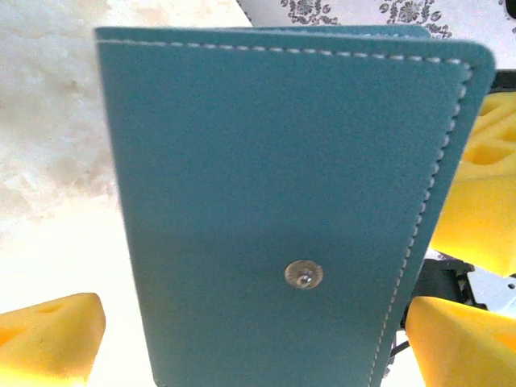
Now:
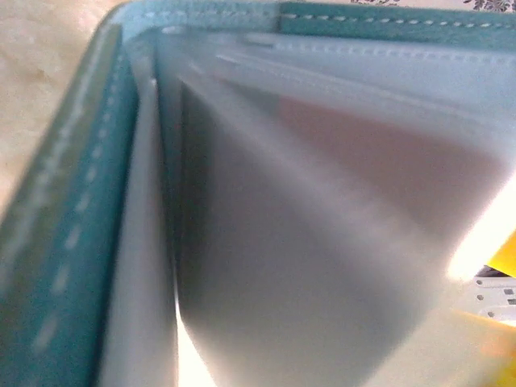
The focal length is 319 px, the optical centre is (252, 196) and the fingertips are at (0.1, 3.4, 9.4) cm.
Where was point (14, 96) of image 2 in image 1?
[51, 106]
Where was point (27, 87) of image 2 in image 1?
[62, 98]
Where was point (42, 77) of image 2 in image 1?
[75, 88]
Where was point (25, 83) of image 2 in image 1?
[60, 94]
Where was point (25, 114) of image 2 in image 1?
[62, 123]
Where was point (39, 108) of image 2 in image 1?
[73, 116]
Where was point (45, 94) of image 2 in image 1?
[78, 103]
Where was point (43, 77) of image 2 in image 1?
[76, 88]
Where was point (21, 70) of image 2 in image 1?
[56, 83]
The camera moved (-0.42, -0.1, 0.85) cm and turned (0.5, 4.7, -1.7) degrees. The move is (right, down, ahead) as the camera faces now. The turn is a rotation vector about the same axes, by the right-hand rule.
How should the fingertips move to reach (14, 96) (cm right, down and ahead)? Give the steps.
Same point in image 1: (51, 106)
Lens distortion: small
Corrected for the turn = (51, 106) rotated by (-0.5, -4.7, 1.7) degrees = (16, 97)
Disparity in x = 16 − 14 = 2 px, too small to triangulate
Estimated depth ≈ 23.1 cm
Right of the camera ≈ -17.6 cm
Down from the camera ≈ -7.4 cm
From the fingertips = (right, down, depth) − fingertips = (-17.6, -7.4, 23.1) − (0.1, 3.4, 9.4) = (-17.7, -10.8, 13.7) cm
Is that point where the fingertips would close? no
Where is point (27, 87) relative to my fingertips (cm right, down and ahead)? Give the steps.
Same point in image 1: (62, 98)
Lens distortion: small
Corrected for the turn = (62, 98) rotated by (-0.5, -4.7, 1.7) degrees = (28, 90)
Disparity in y = 90 − 87 = 3 px, too small to triangulate
Estimated depth ≈ 24.0 cm
Right of the camera ≈ -17.3 cm
Down from the camera ≈ -8.3 cm
From the fingertips = (right, down, depth) − fingertips = (-17.3, -8.3, 24.0) − (0.1, 3.4, 9.4) = (-17.4, -11.7, 14.6) cm
Is that point where the fingertips would close? no
